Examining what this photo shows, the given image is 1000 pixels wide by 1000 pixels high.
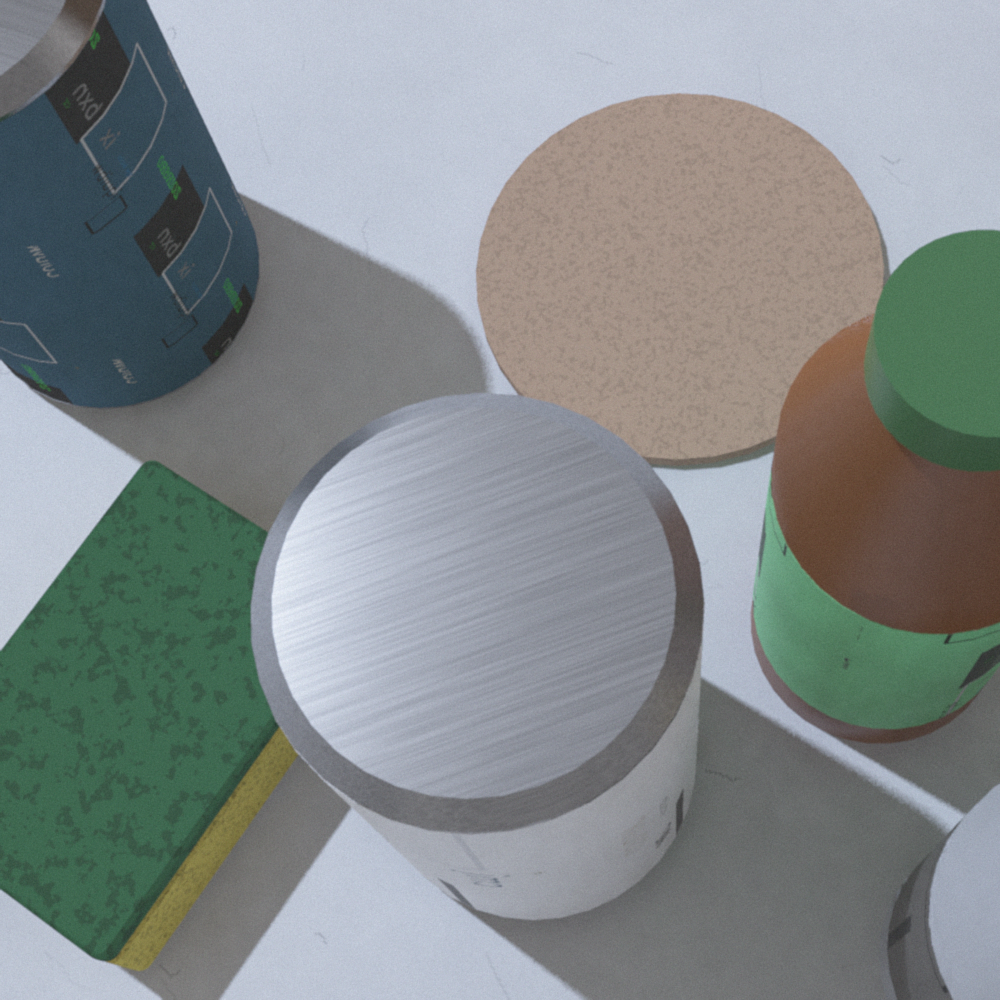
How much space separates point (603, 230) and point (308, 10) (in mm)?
97

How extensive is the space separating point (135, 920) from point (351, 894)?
0.047 meters

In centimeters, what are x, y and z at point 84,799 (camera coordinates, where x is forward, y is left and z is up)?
(34.1, 8.1, -5.8)

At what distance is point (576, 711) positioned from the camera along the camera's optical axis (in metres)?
0.244

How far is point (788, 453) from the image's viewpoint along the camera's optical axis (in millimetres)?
271

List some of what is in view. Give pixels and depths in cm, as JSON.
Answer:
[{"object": "coaster", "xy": [675, 271], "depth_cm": 39.5}]

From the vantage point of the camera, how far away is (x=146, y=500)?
0.361 metres

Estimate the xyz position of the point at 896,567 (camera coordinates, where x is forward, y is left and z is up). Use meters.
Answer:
(0.261, -0.059, -0.010)

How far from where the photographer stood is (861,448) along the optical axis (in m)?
0.253

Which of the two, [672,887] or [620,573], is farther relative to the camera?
[672,887]

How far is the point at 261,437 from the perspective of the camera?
39.5 cm

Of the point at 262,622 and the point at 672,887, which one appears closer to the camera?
the point at 262,622

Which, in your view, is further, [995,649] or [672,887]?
[672,887]

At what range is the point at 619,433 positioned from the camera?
0.383 m

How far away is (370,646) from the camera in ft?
0.819

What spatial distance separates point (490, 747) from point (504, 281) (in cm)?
17.6

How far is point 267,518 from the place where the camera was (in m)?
0.389

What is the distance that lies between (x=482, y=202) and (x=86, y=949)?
7.40 inches
